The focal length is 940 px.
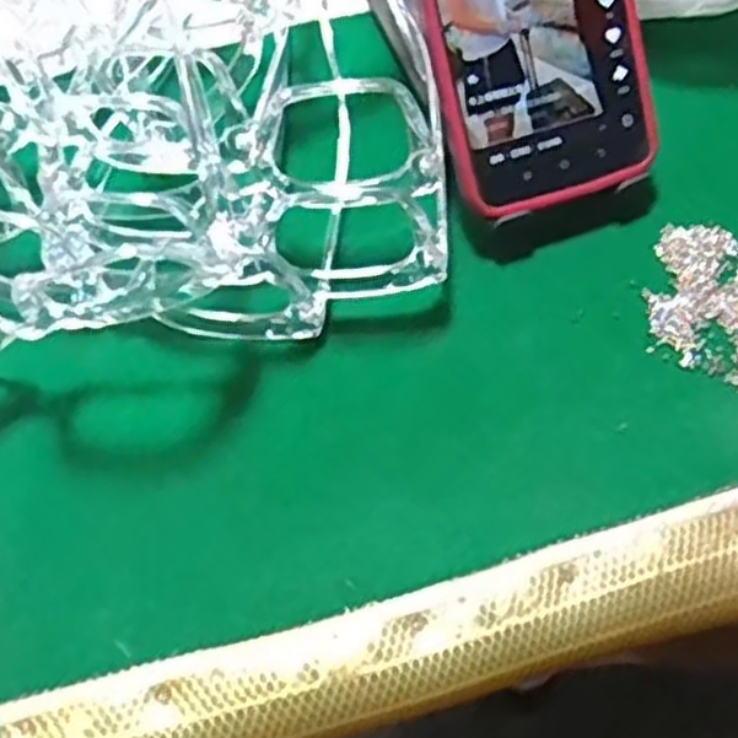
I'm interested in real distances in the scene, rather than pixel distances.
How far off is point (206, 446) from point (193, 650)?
0.068 metres

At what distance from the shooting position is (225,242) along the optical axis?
33.6 centimetres

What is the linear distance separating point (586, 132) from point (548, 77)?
0.084 ft

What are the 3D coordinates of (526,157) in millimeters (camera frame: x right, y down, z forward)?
(59, -80, 348)

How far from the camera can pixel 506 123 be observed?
342 mm

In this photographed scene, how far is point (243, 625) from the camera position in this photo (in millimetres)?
313

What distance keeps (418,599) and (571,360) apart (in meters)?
0.103

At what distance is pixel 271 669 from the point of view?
305mm

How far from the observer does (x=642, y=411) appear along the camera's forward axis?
1.114ft

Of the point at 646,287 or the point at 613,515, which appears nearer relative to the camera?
the point at 613,515

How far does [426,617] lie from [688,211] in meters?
0.196

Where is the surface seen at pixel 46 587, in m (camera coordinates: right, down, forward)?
(-0.104, 0.070, 0.316)

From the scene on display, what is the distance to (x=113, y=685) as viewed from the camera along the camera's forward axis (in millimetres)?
304

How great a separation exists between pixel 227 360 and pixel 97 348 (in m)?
0.048

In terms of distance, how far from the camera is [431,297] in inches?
14.01

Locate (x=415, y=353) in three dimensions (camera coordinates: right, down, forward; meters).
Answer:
(0.017, -0.006, 0.348)

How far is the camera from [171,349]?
349mm

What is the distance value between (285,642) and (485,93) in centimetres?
20.2

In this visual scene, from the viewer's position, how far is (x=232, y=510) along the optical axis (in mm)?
330
